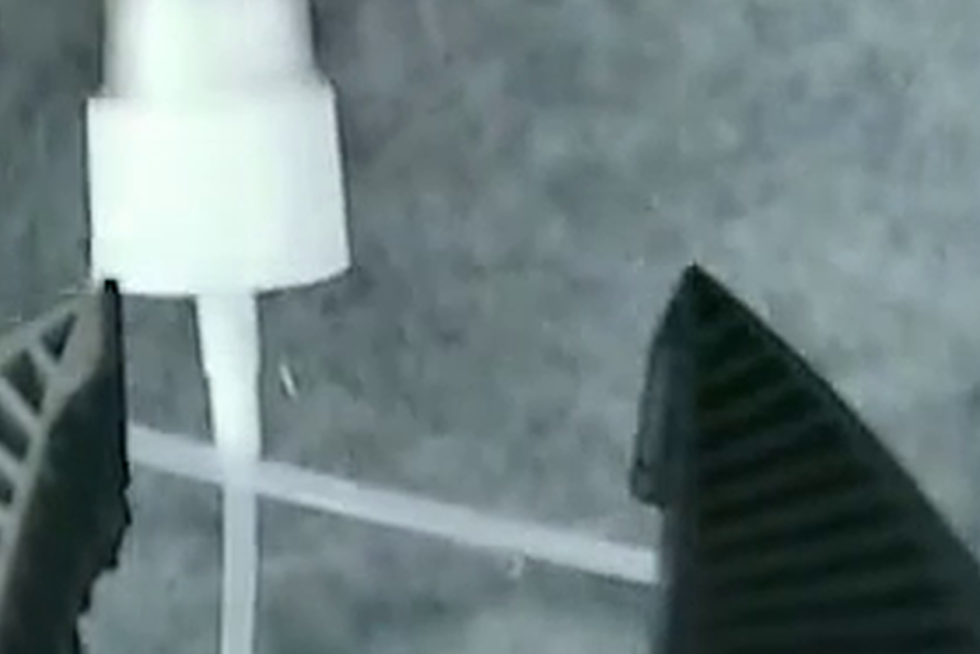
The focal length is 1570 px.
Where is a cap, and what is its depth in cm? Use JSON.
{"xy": [218, 190], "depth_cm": 13.4}
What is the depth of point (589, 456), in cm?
15.2
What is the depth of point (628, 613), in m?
0.15
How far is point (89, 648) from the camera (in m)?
0.15
